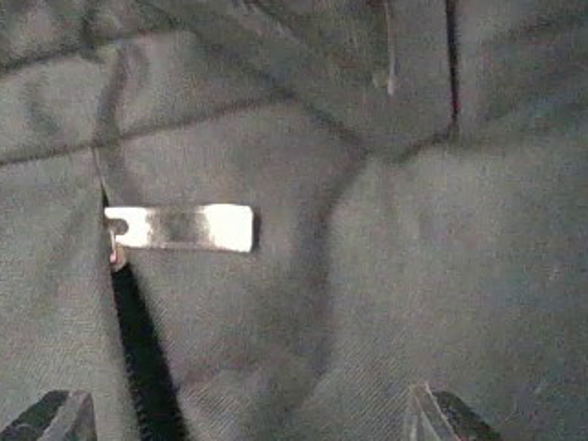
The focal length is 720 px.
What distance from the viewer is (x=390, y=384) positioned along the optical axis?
148 mm

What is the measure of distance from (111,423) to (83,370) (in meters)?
0.013

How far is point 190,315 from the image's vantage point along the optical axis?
15.3 cm

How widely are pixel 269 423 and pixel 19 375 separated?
55 mm

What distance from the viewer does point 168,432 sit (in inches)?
5.90

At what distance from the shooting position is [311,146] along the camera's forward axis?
0.527ft

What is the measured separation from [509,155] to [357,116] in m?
0.036

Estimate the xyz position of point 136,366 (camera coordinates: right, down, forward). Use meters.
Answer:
(-0.033, 0.031, 0.152)

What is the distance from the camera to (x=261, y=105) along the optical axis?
164 mm

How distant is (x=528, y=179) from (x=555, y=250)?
15 mm

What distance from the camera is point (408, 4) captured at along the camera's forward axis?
12.4 centimetres

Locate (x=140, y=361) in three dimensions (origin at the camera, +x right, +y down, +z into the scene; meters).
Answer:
(-0.033, 0.030, 0.152)

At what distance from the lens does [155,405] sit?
0.151 metres

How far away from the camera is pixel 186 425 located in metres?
0.149

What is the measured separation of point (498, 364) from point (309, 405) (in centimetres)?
3.8

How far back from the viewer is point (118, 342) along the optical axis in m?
0.152

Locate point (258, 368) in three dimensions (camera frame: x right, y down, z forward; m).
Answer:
(-0.008, 0.030, 0.150)
